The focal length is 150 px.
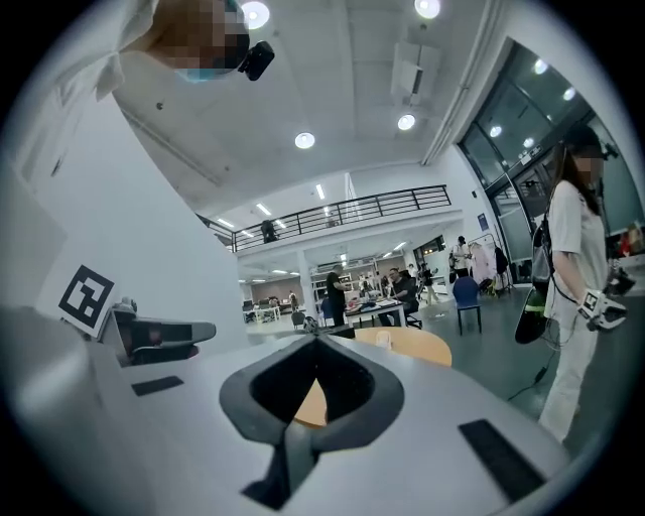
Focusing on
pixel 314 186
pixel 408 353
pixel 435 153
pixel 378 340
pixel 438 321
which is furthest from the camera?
pixel 314 186

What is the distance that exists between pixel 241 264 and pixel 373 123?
6.25m

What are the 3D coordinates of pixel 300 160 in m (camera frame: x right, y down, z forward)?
(-0.686, -3.392, 4.641)

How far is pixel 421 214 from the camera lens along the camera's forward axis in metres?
3.85

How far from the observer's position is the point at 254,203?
6.34 m

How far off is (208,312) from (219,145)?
16.293ft

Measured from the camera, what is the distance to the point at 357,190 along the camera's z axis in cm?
466.2

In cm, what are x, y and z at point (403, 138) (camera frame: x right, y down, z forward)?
(292.4, -430.0, 414.9)

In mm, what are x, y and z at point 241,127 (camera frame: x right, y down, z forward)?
(-2300, -3838, 3275)

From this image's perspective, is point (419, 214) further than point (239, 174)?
No

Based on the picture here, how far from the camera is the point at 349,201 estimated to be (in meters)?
4.45

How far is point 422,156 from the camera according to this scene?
4.23 metres

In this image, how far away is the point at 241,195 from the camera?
5050mm

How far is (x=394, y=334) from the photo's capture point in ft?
3.12

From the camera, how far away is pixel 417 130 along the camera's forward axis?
3734mm

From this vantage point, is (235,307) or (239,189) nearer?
(235,307)

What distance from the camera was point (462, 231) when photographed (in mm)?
3826

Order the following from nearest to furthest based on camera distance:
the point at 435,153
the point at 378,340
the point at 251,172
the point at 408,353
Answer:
the point at 408,353 → the point at 378,340 → the point at 435,153 → the point at 251,172

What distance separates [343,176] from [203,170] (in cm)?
533.9

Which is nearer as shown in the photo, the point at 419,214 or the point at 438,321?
the point at 438,321

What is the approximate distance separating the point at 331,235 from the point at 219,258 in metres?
2.88

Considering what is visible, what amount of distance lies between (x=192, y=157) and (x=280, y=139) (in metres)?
3.06

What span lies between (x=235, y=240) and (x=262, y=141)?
11.349 feet
